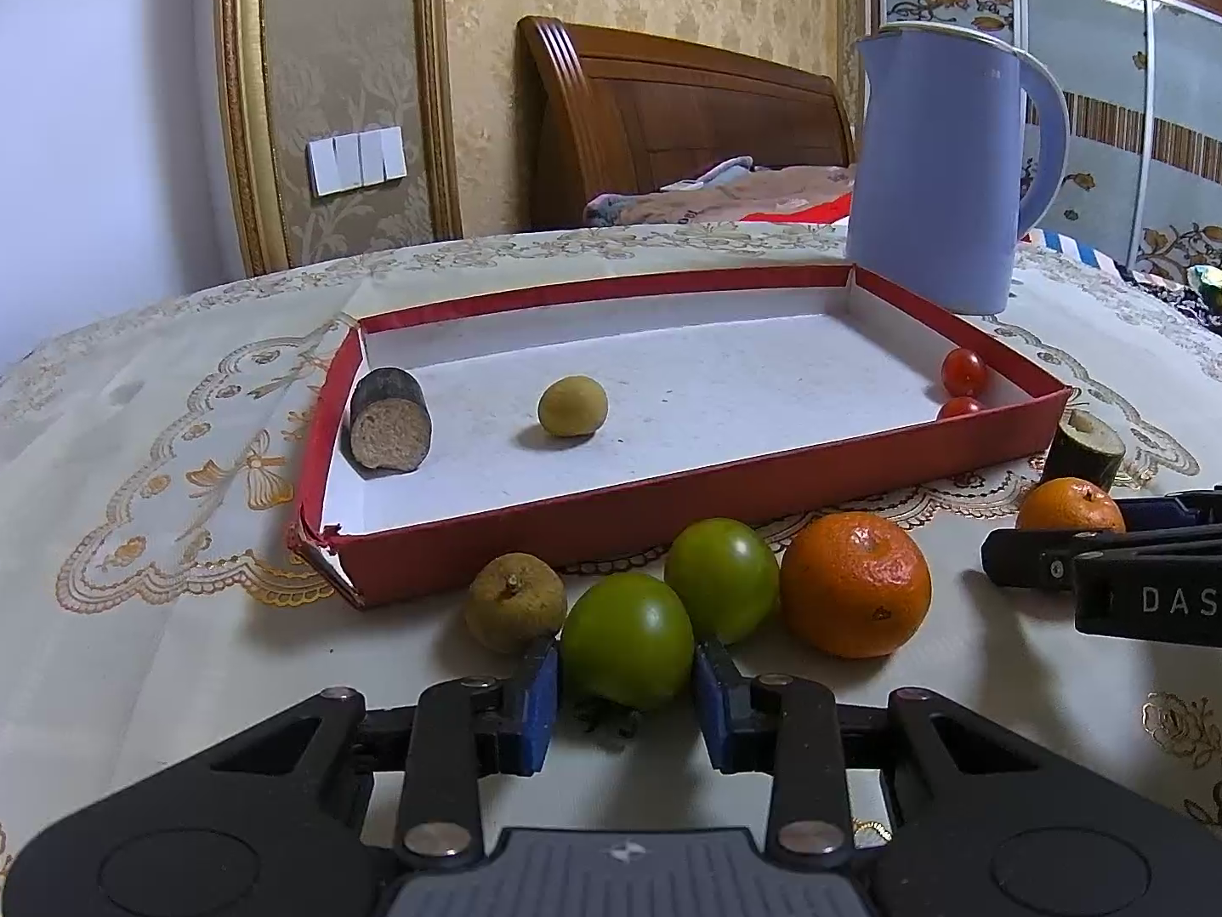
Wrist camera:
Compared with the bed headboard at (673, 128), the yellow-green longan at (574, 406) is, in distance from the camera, closer.
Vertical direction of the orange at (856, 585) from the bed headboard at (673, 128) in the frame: down
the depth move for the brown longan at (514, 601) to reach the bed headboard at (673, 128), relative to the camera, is farther
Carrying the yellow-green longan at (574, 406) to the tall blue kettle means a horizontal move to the right in the frame.
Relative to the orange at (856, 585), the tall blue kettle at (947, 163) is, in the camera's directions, 7.1 in to the right, 10.8 in up and 8.9 in forward.
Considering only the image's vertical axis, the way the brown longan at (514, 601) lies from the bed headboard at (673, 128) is down.
